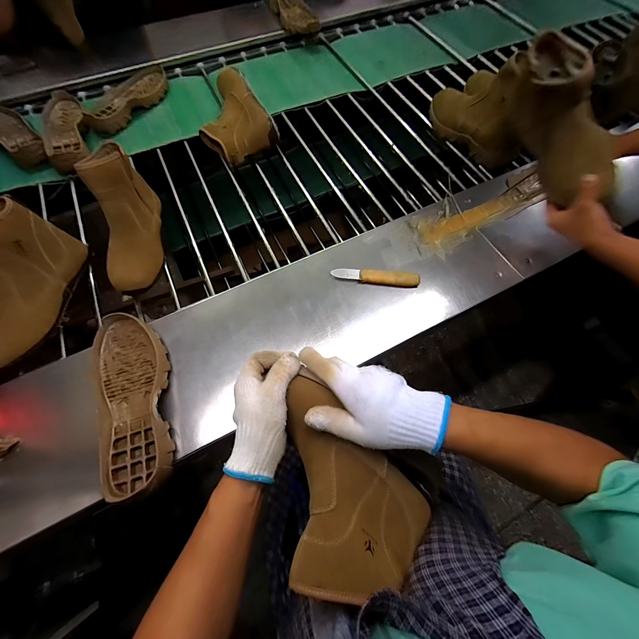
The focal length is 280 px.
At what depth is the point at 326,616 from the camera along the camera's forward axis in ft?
0.873

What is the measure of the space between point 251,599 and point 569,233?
0.838 m

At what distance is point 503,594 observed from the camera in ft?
0.702

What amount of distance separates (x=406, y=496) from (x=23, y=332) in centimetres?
64.1

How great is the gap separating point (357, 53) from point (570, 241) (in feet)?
2.931

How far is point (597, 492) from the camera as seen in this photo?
0.272m

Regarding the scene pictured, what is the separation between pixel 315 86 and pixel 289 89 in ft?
0.260

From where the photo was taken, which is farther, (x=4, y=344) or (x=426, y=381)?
(x=426, y=381)

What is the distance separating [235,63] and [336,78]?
0.330 meters

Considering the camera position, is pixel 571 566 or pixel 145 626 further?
pixel 145 626

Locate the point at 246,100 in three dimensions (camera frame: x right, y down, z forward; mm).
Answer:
(-177, -529, 667)

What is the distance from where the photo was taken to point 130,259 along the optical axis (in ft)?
1.692

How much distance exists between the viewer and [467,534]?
32.2 centimetres

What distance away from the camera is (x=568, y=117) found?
0.431m

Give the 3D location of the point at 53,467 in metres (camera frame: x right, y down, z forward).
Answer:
(-0.493, 0.274, 0.512)

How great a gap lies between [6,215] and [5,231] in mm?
27

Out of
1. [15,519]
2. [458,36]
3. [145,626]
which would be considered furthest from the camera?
[458,36]

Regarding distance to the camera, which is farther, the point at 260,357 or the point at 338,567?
the point at 260,357

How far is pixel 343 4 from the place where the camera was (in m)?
1.009

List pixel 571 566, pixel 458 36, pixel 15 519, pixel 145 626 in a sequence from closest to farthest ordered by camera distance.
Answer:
pixel 571 566 → pixel 145 626 → pixel 15 519 → pixel 458 36

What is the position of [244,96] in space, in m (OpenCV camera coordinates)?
(-0.181, -0.539, 0.669)

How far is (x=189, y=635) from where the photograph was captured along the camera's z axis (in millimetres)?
244

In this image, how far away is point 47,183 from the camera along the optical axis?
2.246ft
